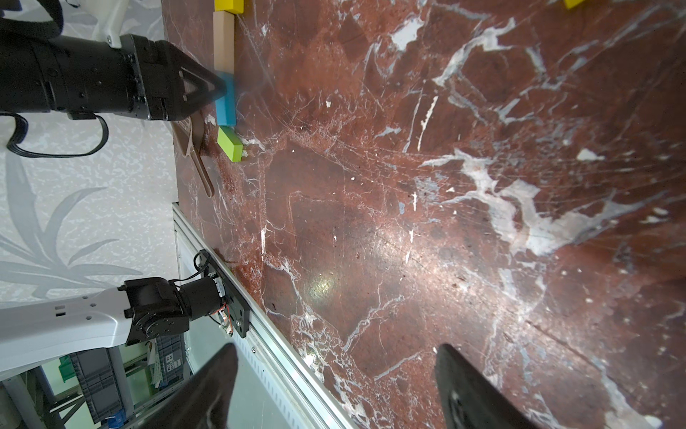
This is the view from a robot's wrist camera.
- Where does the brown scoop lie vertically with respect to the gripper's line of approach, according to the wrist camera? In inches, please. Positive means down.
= -1.1
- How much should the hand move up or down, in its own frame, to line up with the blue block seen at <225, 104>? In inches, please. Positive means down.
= -2.7
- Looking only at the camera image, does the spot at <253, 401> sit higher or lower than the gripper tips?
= lower
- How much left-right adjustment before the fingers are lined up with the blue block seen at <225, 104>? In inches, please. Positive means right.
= -5.8
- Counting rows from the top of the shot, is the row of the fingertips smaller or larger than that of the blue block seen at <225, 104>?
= larger
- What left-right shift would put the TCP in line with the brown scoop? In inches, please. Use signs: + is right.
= -10.0
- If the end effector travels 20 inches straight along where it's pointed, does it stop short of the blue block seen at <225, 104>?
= no
